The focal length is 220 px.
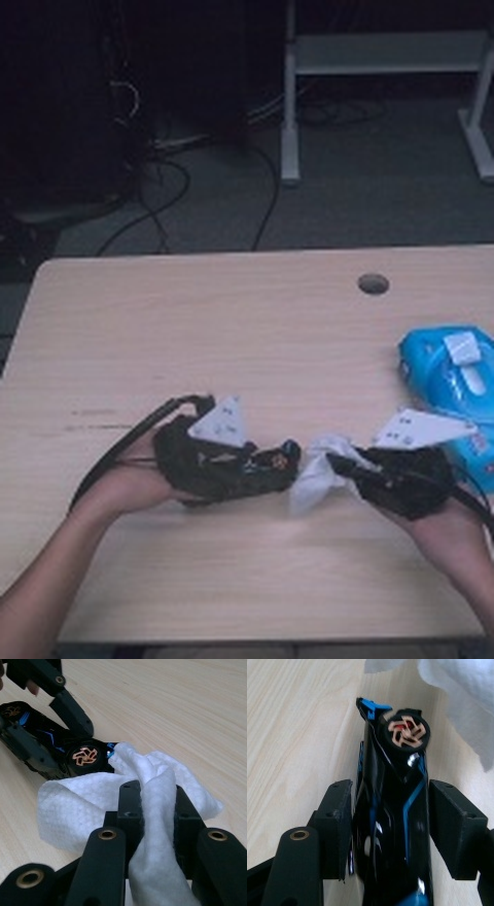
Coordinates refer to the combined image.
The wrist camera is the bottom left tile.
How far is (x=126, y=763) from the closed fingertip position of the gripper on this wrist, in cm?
2.3

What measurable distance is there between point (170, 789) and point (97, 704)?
0.254 m

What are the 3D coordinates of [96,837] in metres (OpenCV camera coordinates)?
(-0.008, 0.017, 0.069)

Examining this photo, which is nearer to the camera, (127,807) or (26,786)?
(127,807)

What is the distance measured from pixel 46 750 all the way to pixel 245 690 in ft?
1.007

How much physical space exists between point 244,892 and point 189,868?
3.2cm

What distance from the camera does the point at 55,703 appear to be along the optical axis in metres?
0.171

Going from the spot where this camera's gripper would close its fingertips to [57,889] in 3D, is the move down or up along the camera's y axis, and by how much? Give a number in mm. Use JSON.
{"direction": "down", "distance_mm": 19}

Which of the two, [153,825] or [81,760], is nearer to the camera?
[153,825]

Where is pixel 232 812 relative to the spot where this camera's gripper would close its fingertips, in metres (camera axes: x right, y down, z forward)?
(0.083, 0.017, 0.077)

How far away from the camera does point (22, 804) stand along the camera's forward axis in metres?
0.204

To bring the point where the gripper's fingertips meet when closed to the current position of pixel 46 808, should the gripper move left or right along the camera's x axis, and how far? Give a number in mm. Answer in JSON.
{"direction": "left", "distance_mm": 44}

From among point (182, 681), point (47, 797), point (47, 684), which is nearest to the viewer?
point (47, 797)

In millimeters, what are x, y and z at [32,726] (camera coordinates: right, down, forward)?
(-71, -44, 176)

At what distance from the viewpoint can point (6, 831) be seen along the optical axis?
186mm

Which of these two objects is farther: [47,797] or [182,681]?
[182,681]

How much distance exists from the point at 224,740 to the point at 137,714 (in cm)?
11.2

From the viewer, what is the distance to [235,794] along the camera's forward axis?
0.201m

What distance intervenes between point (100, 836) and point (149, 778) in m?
0.038

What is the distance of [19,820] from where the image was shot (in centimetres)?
19.3

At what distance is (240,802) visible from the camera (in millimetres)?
195

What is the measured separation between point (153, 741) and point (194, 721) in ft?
0.217

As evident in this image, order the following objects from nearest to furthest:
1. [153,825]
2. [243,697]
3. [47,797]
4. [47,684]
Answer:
[153,825]
[47,797]
[47,684]
[243,697]

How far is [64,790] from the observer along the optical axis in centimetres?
10.0

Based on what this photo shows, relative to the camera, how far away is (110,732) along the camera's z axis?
26.9 cm

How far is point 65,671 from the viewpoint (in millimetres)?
389

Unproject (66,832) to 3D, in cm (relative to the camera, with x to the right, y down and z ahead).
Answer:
(-2.6, 2.3, 10.1)
